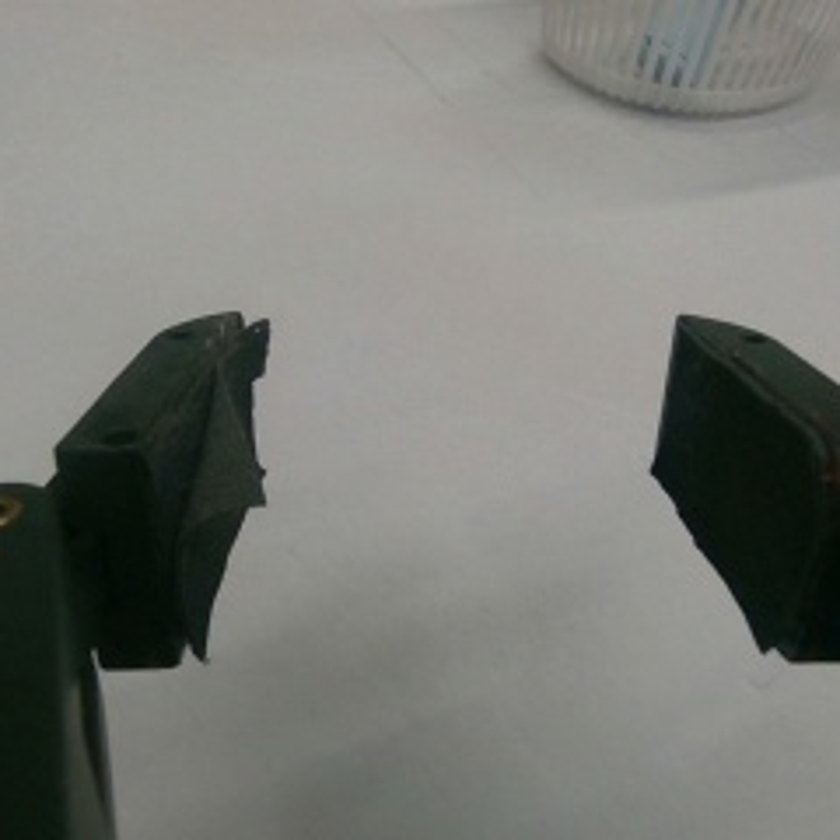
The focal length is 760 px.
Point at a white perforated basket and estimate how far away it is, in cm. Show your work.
Position in the image: (694, 57)
Edges: (551, 57), (831, 57)
Span in pixels = 831 - 551 = 280 px
True span: about 10.9 cm
Distance from the camera = focal length * true span / span in pixels = 760 * 10.9 / 280 = 29.6 cm
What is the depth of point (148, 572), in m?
0.08
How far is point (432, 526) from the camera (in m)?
0.16
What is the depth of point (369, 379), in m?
0.19
